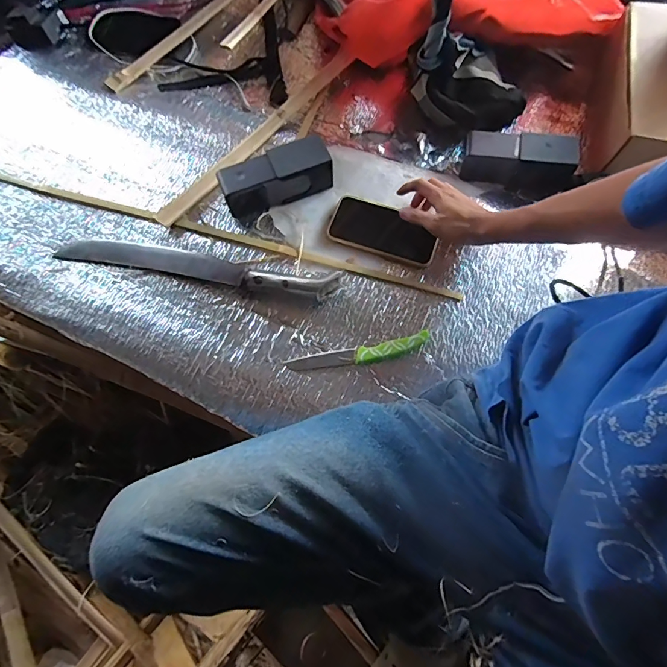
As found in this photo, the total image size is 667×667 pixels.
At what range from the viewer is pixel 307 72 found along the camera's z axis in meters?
0.723

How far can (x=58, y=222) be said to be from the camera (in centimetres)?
59.4

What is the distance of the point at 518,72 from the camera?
2.110 feet

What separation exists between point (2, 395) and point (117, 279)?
25.57 inches

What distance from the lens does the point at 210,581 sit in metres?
0.350

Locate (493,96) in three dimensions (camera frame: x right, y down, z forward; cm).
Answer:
(25.0, -37.0, 63.3)

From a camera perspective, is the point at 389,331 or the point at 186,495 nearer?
the point at 186,495

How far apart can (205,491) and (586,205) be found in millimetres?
443

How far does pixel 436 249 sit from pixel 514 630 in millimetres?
426

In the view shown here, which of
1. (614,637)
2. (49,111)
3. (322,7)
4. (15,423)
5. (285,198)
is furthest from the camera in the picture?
(15,423)

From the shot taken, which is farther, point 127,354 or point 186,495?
point 127,354

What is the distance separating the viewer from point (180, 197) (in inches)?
23.65

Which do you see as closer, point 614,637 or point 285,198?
point 614,637

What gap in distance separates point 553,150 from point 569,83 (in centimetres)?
17.1

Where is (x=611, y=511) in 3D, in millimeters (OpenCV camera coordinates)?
(141, 90, 205)

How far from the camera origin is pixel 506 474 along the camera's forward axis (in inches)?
12.74

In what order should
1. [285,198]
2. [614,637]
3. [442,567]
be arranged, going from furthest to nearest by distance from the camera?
[285,198], [442,567], [614,637]

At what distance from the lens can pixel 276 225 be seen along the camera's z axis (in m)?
0.583

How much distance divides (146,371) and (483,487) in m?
0.419

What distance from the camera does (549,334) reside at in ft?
1.174

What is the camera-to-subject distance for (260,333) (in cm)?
53.2

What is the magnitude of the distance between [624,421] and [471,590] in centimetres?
21.7

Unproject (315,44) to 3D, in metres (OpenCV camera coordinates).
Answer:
(-0.033, -0.528, 0.741)
